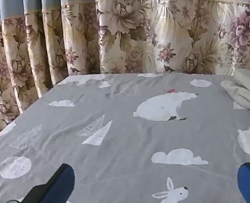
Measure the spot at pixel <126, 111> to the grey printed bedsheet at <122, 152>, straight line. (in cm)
Roughly 12.8 centimetres in a straight line.
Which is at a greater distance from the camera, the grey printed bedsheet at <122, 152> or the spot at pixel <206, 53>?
The spot at pixel <206, 53> is further away.
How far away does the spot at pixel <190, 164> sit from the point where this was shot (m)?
It's about 0.253 metres away.
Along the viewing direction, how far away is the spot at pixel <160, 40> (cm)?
Maybe 57.9 centimetres.
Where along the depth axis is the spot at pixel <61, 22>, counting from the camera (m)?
0.655 metres.
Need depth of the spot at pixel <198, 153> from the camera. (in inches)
The camera is 10.7 inches from the spot at pixel <198, 153>.
